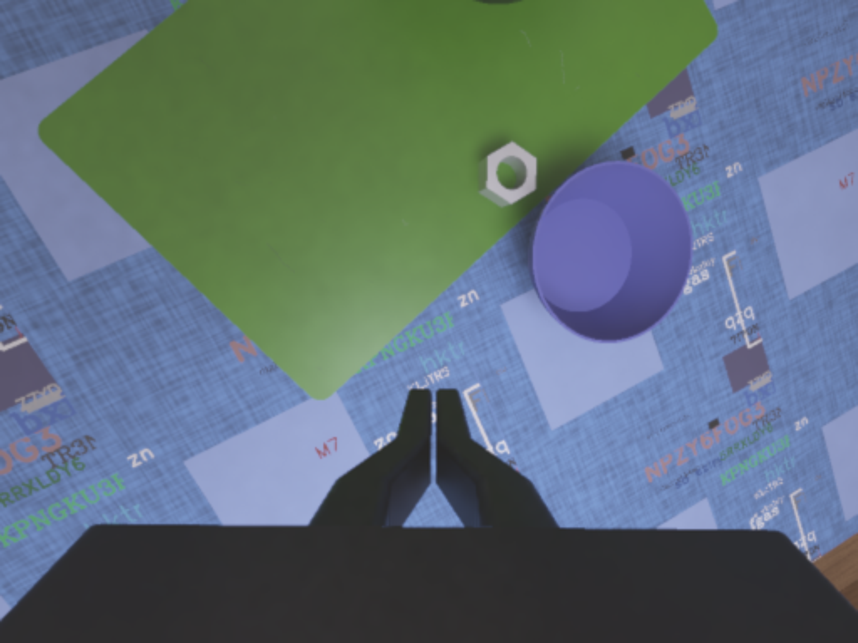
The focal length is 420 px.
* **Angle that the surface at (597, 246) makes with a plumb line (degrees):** 90
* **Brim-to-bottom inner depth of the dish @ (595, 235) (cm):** 3.7
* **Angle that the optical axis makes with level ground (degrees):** 76
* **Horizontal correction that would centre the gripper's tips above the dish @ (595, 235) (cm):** 14.8
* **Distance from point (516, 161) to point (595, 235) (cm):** 7.8
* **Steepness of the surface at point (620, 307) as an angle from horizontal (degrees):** 65
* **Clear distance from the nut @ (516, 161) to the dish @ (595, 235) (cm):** 1.2
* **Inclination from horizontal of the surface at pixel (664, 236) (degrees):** 69
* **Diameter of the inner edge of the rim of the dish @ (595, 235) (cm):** 10.7
